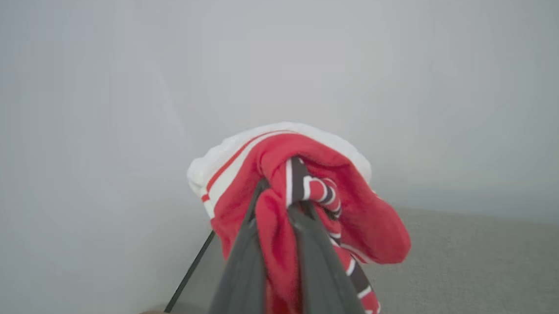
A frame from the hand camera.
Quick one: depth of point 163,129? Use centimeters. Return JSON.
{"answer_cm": 59}
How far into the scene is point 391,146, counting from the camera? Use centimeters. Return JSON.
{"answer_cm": 50}
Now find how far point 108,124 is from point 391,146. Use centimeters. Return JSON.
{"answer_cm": 58}
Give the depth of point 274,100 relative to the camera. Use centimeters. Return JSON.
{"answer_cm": 53}
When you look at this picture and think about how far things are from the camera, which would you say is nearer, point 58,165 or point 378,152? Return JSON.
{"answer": "point 58,165"}
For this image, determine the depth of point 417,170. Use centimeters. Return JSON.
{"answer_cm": 52}
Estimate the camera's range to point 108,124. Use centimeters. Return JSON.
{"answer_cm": 48}
